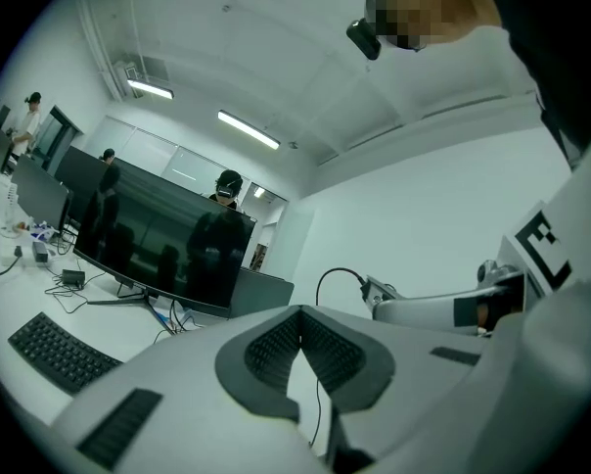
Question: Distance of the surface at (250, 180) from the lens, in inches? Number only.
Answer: 112.5

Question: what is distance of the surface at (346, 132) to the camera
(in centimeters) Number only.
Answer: 233.0

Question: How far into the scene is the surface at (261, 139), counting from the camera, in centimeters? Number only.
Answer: 218.9

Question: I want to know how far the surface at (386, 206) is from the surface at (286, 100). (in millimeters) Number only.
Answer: 2465

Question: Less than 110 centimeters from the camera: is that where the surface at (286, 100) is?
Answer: No.

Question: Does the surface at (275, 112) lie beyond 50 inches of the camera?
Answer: Yes.

